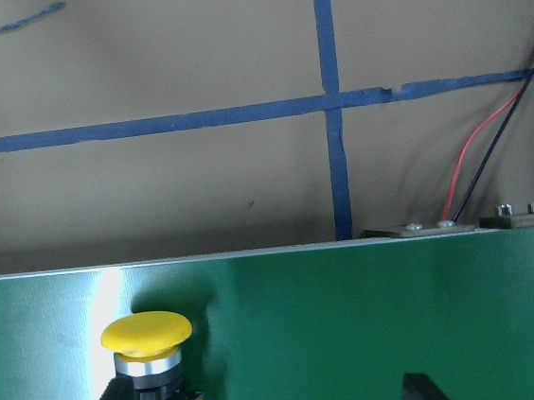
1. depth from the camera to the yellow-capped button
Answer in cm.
19.5 centimetres
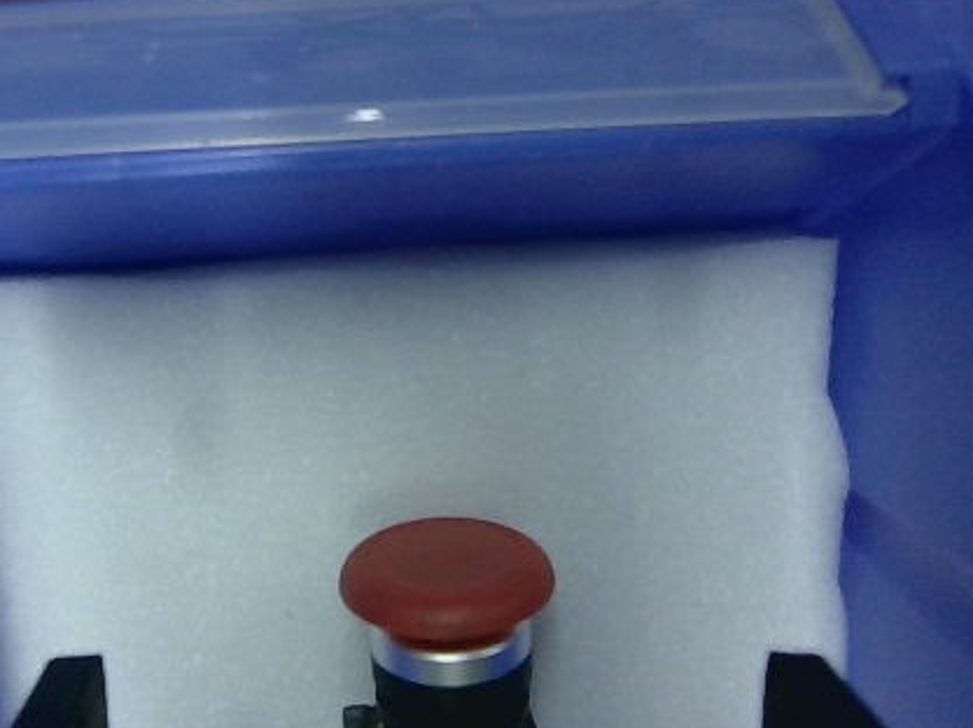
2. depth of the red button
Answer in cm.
18.3 centimetres
